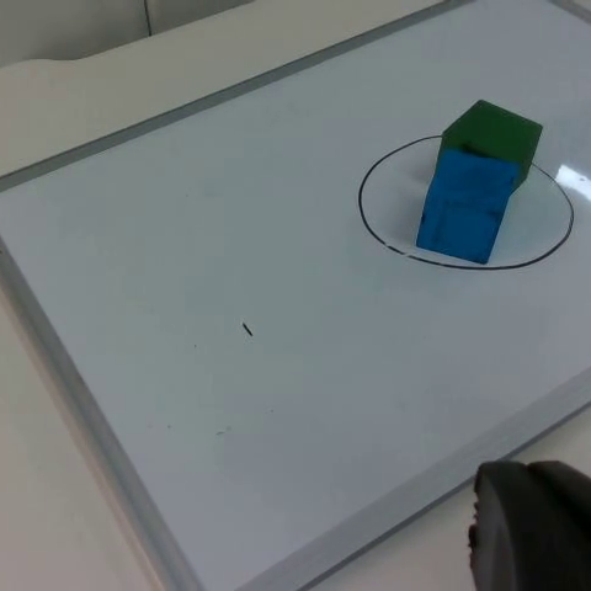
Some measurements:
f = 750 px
### Check whether the width of the blue cube @ column 472, row 187 is under 100 mm.
Yes.

### how long the blue cube @ column 472, row 187 is? Roughly is fine.
~67 mm.

### How far away from the viewer does the whiteboard @ column 286, row 382 sit? Roughly is fine.
~458 mm.

